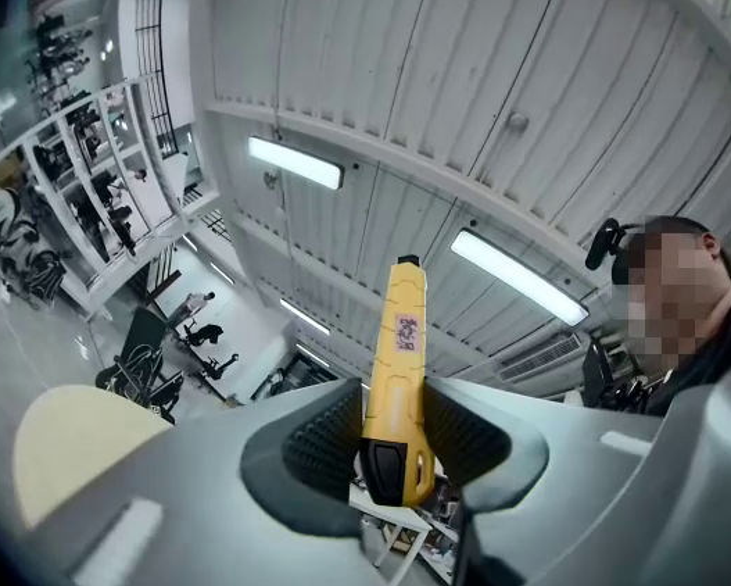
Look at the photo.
The z-distance from the camera to pixel (439, 245) is 1.86m.
Measured from the camera, pixel (527, 196) is 1.13m away.
In this photo, of pixel (401, 135) and pixel (427, 314), the more distant one is pixel (427, 314).
A straight line from pixel (441, 313) to pixel (468, 171) would be 1.72m long.
In camera coordinates, pixel (468, 171) has a depth of 1.25m.
Pixel (383, 111) is at a depth of 1.24m.
